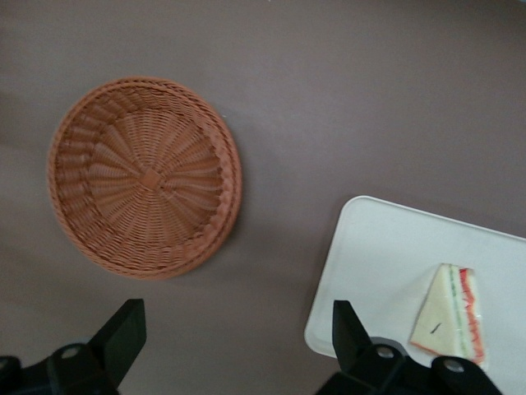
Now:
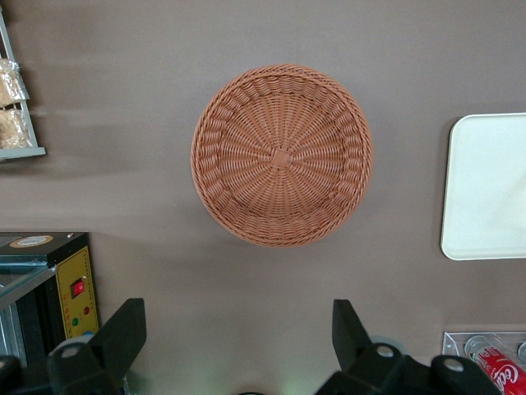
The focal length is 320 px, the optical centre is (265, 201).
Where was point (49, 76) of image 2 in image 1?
out of view
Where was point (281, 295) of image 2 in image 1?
hidden
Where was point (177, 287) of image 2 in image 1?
[13, 284]
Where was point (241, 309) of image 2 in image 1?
[73, 330]
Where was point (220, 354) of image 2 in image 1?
hidden
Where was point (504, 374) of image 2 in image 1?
out of view
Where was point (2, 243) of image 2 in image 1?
out of view
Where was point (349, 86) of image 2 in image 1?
[247, 127]
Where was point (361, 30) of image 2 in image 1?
[272, 73]
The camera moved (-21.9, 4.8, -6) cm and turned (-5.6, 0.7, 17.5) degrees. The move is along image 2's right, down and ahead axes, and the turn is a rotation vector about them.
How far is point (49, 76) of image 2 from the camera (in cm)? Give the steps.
In image 1: out of view, so can't triangulate
Depth by eye ≈ 54.4 cm
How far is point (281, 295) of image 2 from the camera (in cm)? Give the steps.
In image 1: hidden, so can't triangulate
Depth by eye ≈ 62.6 cm
